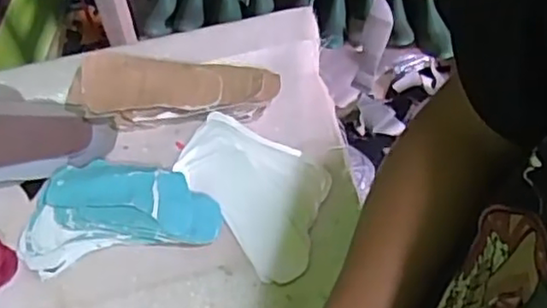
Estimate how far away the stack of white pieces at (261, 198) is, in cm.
77.3
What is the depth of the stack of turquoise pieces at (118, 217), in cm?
74.7
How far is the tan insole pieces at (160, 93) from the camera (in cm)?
80.8
